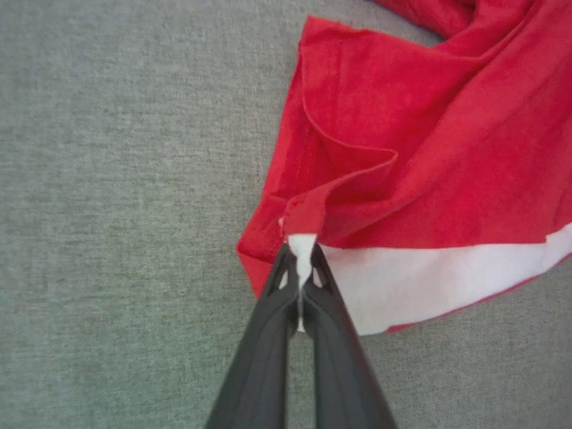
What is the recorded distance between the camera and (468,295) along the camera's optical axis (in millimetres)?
118

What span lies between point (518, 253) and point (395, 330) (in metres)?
0.065

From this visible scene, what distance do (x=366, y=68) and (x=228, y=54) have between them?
6.2 centimetres

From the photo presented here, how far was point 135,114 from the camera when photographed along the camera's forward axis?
0.119 m

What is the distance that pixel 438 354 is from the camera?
130 millimetres

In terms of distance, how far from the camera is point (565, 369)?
144 millimetres

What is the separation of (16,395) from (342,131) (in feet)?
0.512

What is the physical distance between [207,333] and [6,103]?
0.116 m

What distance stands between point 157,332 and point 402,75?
147mm

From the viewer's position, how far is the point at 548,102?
0.454 feet

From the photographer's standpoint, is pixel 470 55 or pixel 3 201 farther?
pixel 470 55

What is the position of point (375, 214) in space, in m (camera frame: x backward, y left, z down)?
(-0.111, -0.034, 0.000)

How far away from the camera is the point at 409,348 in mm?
128

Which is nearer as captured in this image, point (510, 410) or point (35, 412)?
point (35, 412)

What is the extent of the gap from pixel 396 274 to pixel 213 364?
8.0 centimetres

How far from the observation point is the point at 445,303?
11.8cm

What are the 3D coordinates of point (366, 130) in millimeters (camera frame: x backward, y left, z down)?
(-126, -35, -37)

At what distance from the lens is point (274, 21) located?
136mm

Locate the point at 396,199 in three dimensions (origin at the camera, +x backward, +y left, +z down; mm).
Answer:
(-111, -43, -6)

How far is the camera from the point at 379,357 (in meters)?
0.126

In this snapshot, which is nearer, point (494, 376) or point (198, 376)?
point (198, 376)
